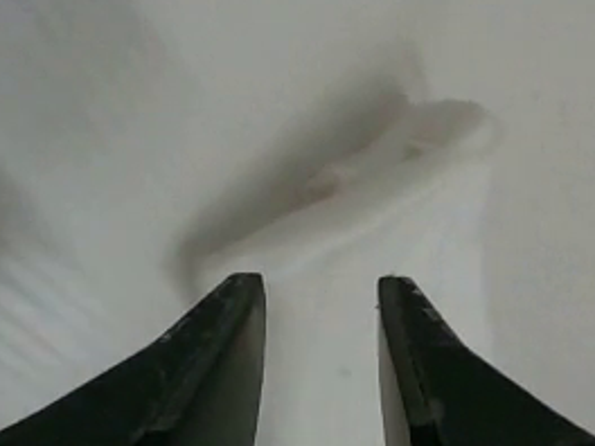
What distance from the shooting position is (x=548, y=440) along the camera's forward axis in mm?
78

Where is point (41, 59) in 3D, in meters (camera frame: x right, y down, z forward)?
(-0.047, -0.030, 0.162)

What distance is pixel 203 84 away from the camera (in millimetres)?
195

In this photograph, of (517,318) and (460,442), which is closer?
(460,442)

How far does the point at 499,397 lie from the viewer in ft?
0.30

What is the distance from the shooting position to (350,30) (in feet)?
0.77

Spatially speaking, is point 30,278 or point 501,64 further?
point 501,64

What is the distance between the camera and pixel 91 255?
0.582 ft

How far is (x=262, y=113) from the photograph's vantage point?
0.693ft

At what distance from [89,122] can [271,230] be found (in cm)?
5.4

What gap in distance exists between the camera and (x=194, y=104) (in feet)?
0.64

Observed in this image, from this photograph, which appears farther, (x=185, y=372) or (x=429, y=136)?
(x=429, y=136)

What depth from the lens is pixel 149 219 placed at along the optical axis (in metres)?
0.19

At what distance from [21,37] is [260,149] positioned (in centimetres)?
6.9

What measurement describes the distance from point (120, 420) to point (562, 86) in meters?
0.30

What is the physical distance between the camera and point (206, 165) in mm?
199

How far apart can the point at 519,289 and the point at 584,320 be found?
82mm

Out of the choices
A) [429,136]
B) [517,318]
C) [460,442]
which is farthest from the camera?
[517,318]

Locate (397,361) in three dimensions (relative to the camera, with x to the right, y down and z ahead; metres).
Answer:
(0.012, 0.016, 0.103)

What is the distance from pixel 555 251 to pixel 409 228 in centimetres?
14.5

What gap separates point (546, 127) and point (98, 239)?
0.22 m

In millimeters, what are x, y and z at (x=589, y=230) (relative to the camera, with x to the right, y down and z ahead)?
(134, 4, 396)

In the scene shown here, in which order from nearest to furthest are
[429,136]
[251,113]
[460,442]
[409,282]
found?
[460,442]
[409,282]
[251,113]
[429,136]
